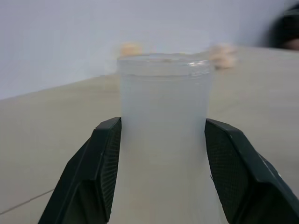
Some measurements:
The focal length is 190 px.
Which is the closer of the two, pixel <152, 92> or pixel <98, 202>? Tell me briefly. Pixel <98, 202> is closer.
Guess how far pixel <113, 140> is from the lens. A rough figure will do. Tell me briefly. It's roughly 7 cm from the lens.
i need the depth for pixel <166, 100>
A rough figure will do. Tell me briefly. Approximately 9 cm.
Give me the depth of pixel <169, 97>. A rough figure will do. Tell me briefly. Approximately 8 cm.
